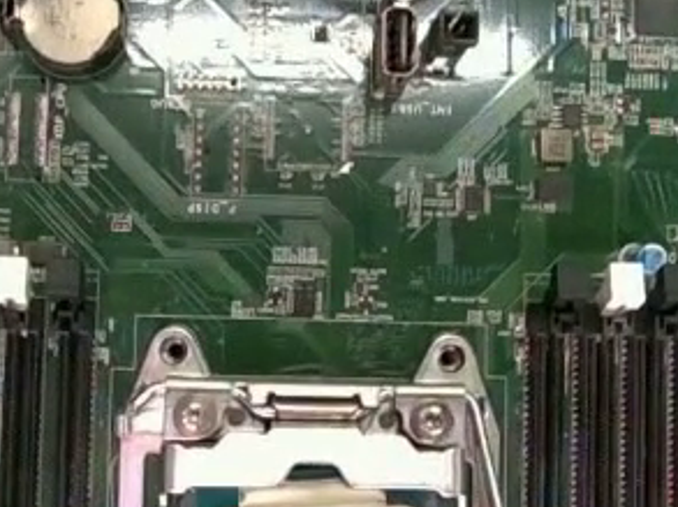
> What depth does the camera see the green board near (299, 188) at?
0.189 m
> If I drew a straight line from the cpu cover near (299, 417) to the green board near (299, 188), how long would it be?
0.046 m
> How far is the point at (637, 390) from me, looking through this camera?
0.187 m
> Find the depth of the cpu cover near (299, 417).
0.178 m
